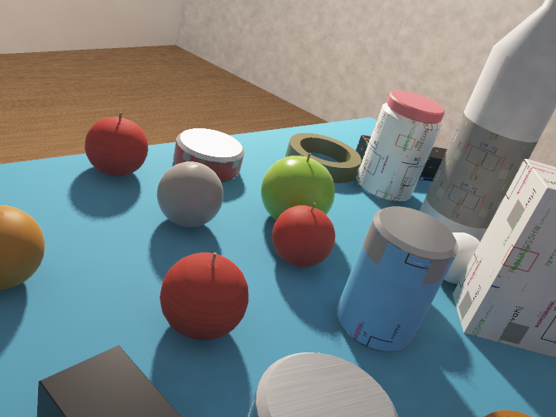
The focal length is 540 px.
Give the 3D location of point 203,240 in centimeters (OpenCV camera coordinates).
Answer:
(-7.5, 3.2, 54.4)

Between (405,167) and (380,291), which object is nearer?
(380,291)

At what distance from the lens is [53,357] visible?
379 mm

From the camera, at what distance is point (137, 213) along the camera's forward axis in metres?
0.554

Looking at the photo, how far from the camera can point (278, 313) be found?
0.476m

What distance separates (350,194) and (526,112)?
242 mm

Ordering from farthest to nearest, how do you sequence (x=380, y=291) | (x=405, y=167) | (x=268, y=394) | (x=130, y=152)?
(x=405, y=167) → (x=130, y=152) → (x=380, y=291) → (x=268, y=394)

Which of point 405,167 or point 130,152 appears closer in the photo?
point 130,152

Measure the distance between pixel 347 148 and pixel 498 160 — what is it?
0.816 feet

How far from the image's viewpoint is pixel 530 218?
0.453 m

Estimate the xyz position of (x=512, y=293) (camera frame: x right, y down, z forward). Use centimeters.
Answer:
(21.7, 7.8, 49.1)

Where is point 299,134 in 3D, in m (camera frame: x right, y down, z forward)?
(0.031, -0.109, 0.789)

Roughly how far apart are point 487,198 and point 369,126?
398 millimetres

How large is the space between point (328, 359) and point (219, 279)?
0.444 ft

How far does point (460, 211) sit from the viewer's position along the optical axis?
0.626 metres

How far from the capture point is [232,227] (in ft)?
1.894

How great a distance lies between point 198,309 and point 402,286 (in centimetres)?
16.2

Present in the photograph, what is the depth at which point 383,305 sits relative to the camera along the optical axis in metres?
0.440

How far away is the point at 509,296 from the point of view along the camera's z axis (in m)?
0.493

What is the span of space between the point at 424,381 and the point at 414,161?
324 mm

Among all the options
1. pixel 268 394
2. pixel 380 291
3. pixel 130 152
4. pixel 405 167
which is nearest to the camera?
pixel 268 394

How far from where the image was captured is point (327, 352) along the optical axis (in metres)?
0.451
